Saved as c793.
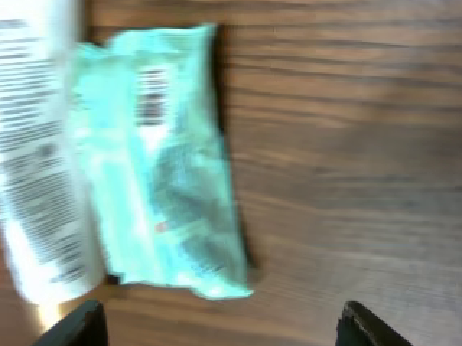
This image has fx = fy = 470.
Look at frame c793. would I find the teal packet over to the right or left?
left
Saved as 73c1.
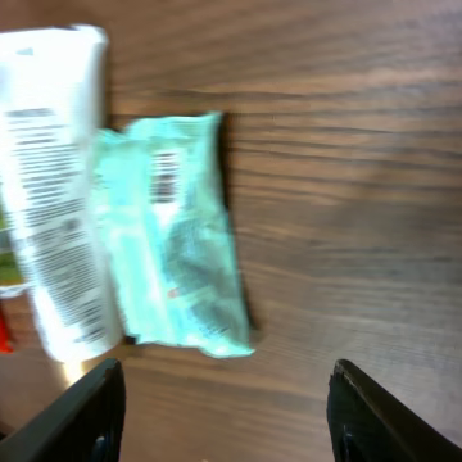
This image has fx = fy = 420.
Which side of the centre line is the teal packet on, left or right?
left
